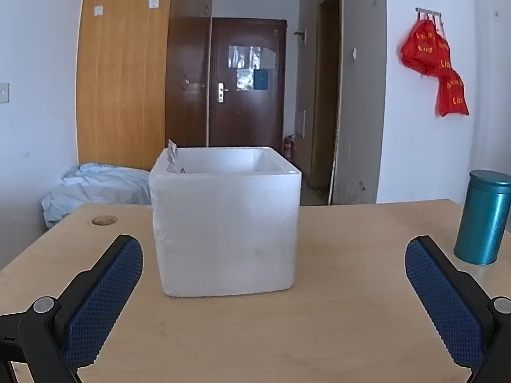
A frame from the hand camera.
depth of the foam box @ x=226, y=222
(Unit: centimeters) Close to 33.8 centimeters.
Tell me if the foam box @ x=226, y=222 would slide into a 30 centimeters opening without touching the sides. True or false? True.
